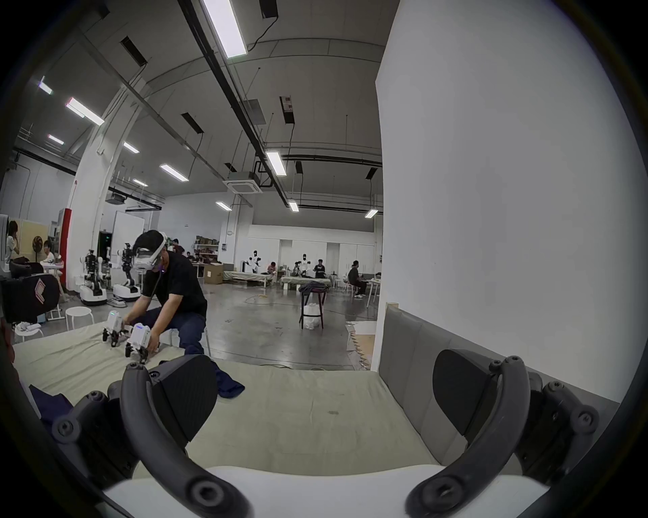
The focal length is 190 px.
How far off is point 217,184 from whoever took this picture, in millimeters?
8727 mm
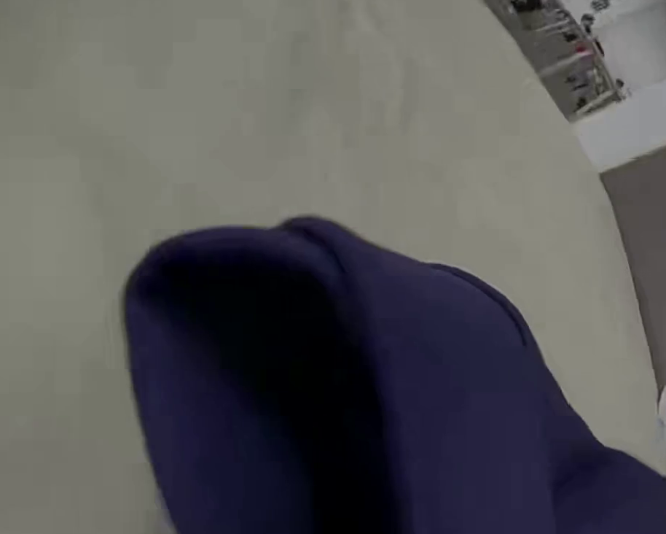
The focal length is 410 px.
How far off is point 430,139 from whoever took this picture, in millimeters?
324 mm
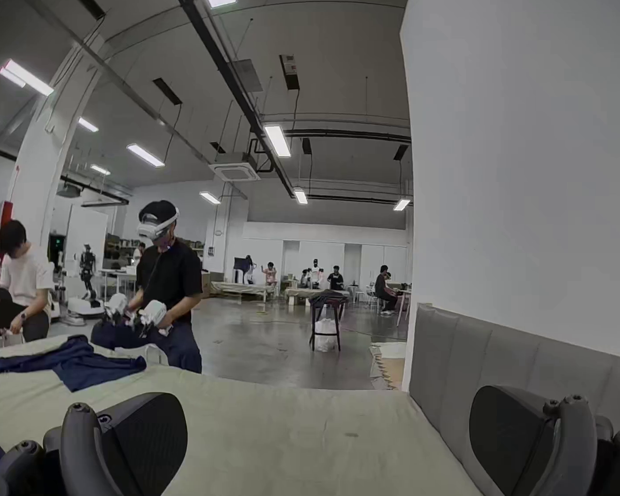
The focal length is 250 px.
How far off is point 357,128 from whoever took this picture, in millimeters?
6700 mm
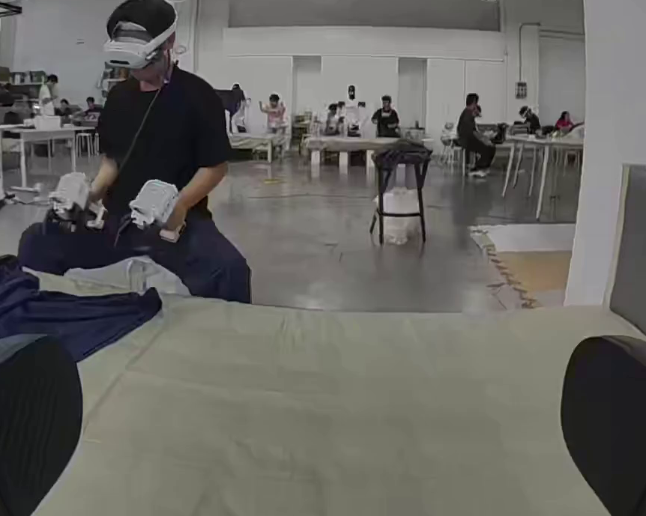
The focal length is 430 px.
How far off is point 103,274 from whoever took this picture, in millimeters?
1303 mm
